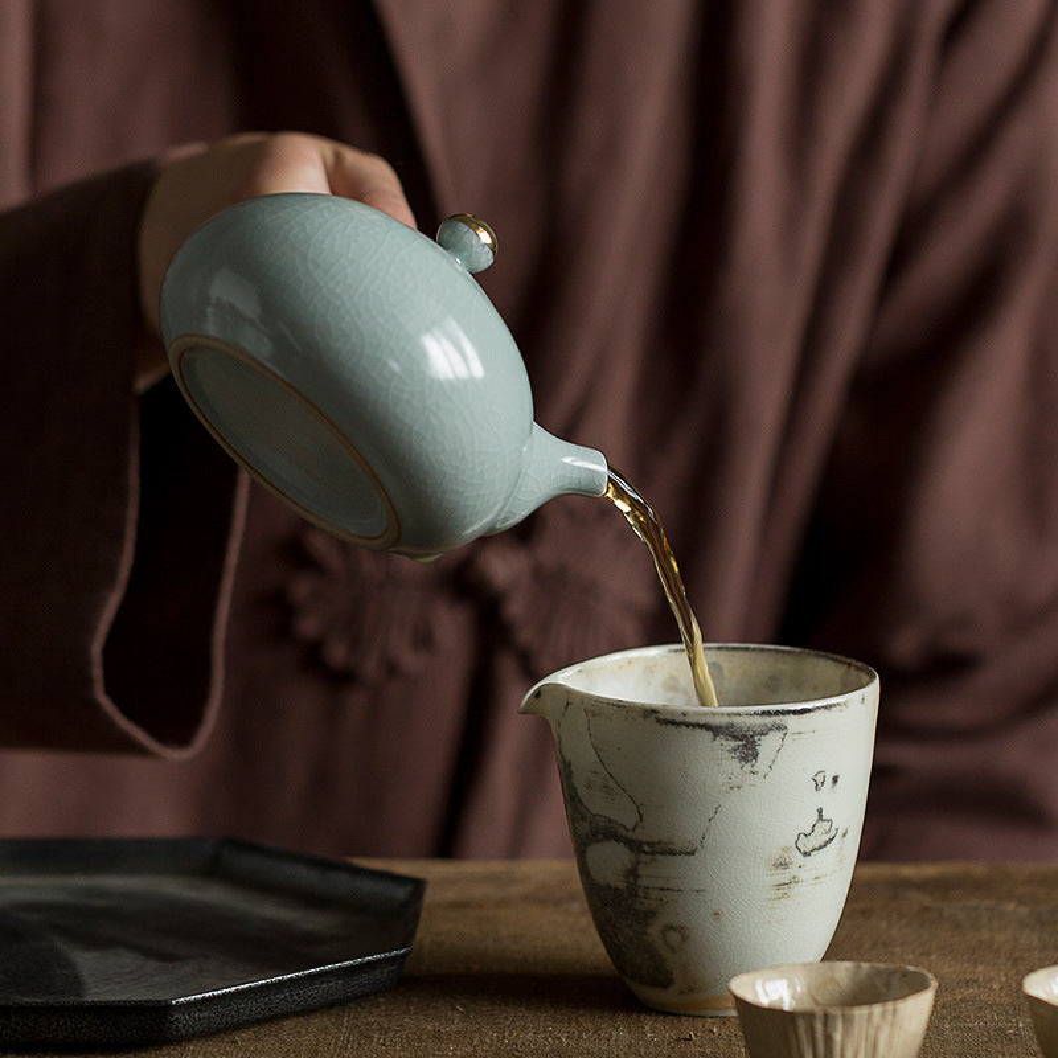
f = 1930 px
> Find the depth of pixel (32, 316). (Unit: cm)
Approximately 69.5 cm.
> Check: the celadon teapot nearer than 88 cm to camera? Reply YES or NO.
YES.
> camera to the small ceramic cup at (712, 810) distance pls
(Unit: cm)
Approximately 49.6 cm.
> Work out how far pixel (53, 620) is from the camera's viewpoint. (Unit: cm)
Approximately 66.5 cm.
